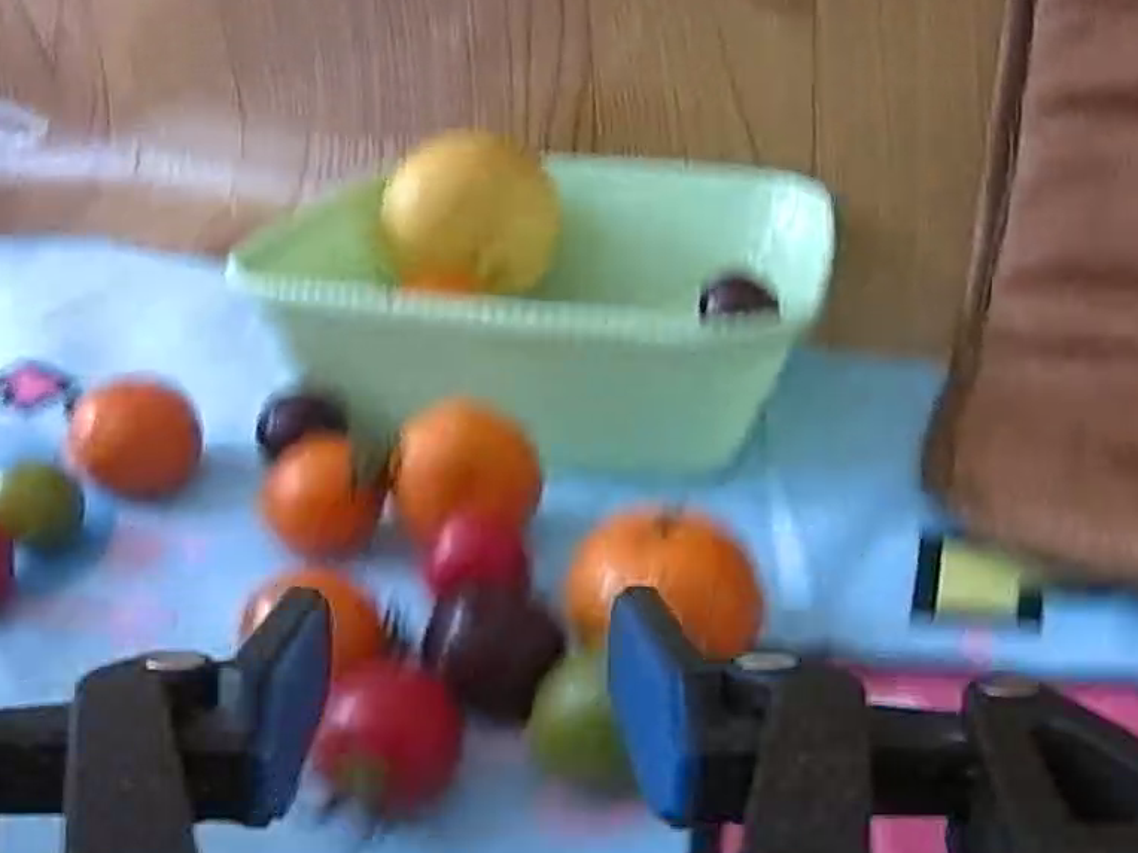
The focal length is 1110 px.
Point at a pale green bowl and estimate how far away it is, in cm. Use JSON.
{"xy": [538, 365], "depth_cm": 28.0}
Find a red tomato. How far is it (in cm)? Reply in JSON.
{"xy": [389, 737], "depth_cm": 18.6}
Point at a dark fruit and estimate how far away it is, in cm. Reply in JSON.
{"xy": [493, 648], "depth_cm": 21.0}
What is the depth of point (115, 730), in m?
0.08
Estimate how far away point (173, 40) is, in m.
0.50
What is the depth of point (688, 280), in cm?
41.0
